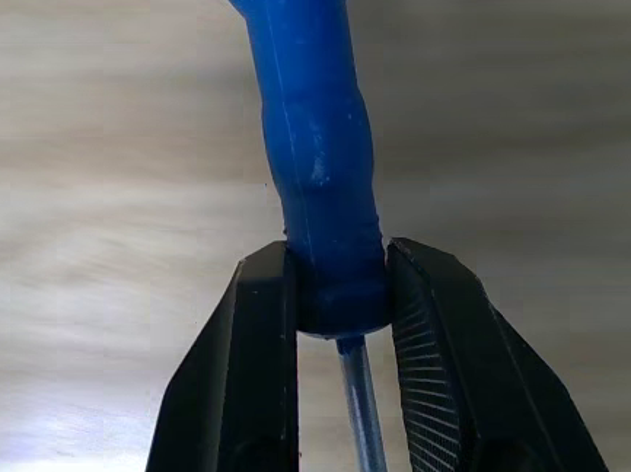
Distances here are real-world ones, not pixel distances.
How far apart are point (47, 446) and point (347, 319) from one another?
0.090m

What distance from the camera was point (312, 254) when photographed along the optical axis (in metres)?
0.092

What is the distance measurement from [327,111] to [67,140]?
80 mm

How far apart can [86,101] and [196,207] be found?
38 mm

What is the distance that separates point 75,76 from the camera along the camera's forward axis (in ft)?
0.453

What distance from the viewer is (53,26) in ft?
0.451

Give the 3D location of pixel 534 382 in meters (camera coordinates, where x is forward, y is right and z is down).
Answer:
(0.068, 0.025, 0.017)

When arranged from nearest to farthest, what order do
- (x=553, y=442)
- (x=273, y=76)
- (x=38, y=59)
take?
(x=553, y=442) → (x=273, y=76) → (x=38, y=59)

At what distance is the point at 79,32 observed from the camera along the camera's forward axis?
0.453ft

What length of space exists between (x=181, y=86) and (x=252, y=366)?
9.3 cm

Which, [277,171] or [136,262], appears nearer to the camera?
[277,171]

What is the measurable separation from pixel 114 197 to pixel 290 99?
69mm

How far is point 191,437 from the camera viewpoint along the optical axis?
0.204 feet

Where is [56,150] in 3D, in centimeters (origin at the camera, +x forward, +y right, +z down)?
(13.8, -6.5, -2.1)

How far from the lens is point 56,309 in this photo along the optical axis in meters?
0.138

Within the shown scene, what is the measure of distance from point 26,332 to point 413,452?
0.324 feet

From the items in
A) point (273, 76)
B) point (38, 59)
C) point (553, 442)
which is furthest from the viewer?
point (38, 59)

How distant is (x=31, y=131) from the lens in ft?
0.451

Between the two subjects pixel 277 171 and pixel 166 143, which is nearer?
pixel 277 171

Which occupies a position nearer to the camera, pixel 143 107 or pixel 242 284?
pixel 242 284

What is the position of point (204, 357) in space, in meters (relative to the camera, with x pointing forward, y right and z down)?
(0.071, -0.014, 0.015)

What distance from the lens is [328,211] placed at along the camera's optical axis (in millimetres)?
91

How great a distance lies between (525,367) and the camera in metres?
0.069
